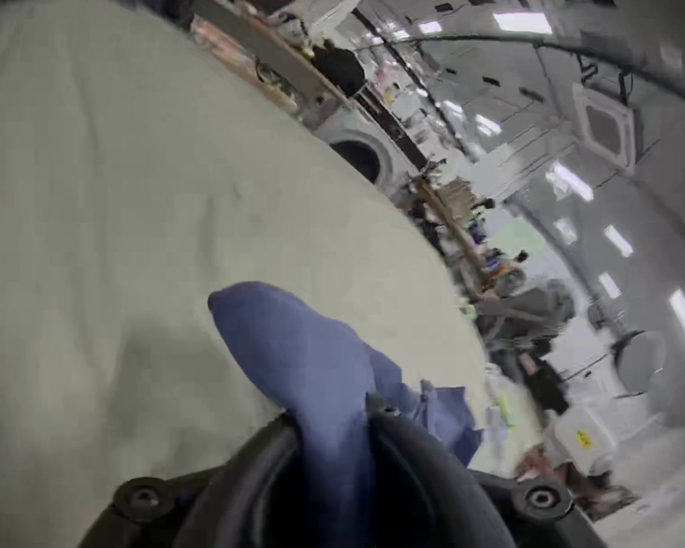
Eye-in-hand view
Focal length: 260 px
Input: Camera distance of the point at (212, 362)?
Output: 21.9 centimetres
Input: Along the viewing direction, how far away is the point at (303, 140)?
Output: 86.7 centimetres
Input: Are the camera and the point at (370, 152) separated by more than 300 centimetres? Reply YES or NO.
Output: NO
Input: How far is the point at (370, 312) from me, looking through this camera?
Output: 43.0 centimetres
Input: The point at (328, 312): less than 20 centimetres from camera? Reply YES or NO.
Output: NO
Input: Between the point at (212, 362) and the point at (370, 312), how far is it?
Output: 27.3 centimetres
